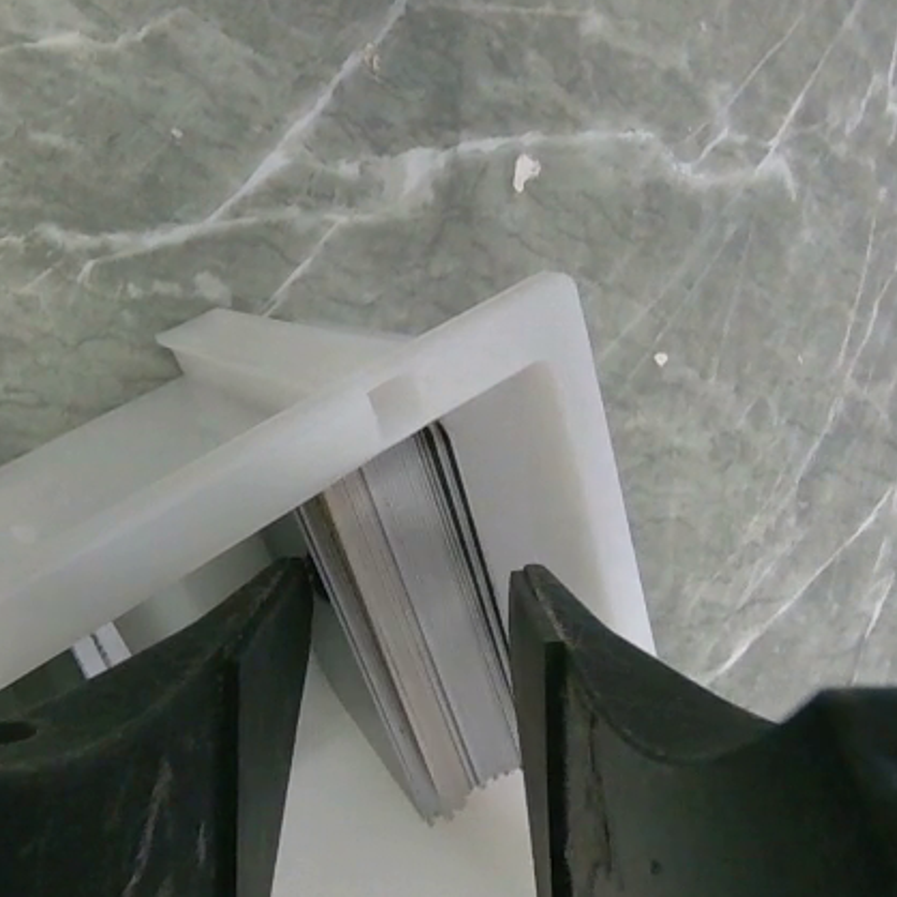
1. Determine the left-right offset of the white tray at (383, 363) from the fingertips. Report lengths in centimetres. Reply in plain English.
Centering the tool tip on the white tray calls for a sideways translation of 0.5 cm left.
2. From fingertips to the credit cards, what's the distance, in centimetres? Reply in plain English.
The credit cards sit 1.4 cm from the gripper's fingertips.
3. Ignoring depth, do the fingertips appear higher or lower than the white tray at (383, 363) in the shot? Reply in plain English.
In the shot, the fingertips appear lower than the white tray at (383, 363).
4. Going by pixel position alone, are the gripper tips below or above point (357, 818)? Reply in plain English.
In the image, the gripper tips are above point (357, 818).
